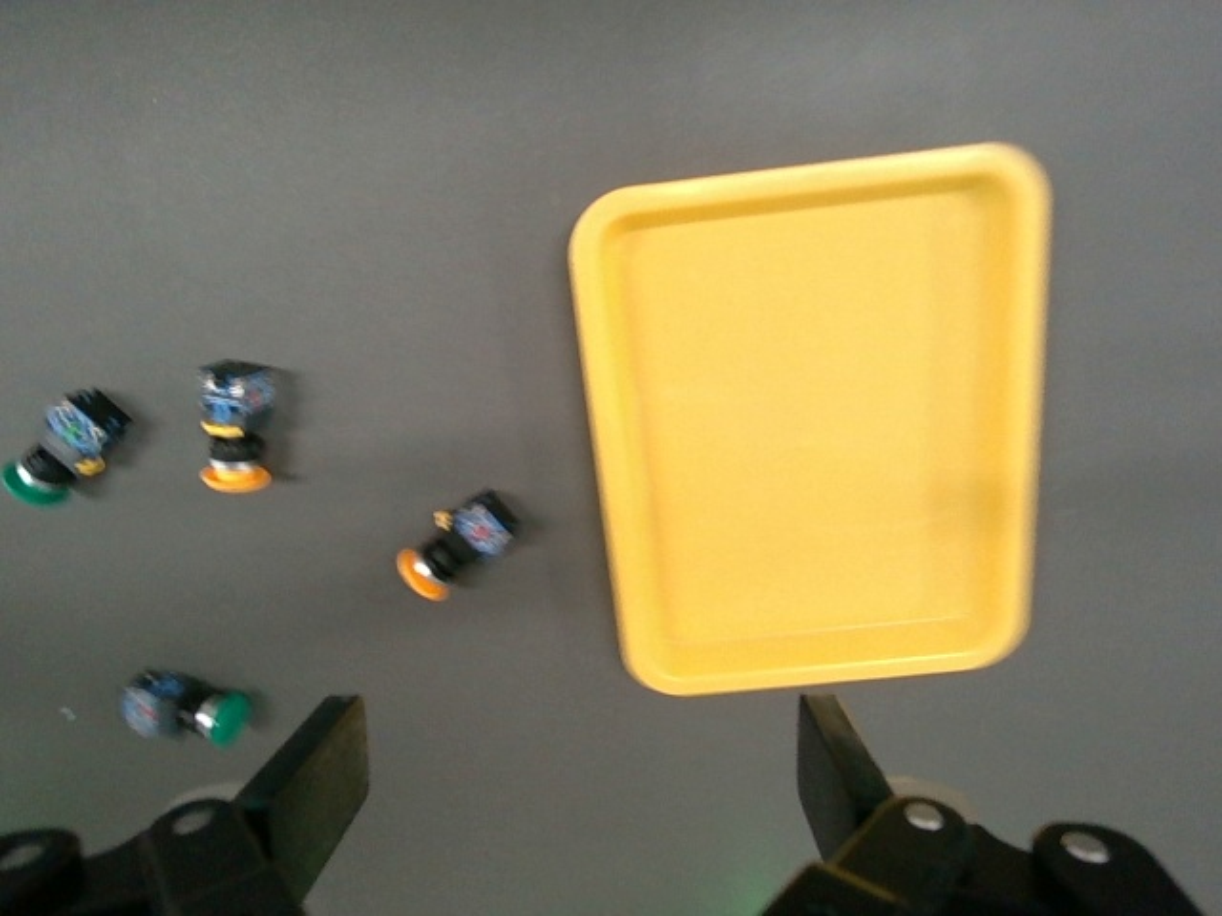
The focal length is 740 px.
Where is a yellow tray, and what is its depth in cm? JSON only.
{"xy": [812, 338], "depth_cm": 45.9}
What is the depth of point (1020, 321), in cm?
42.8
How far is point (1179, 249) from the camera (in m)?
0.439
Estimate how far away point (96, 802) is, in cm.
59.9
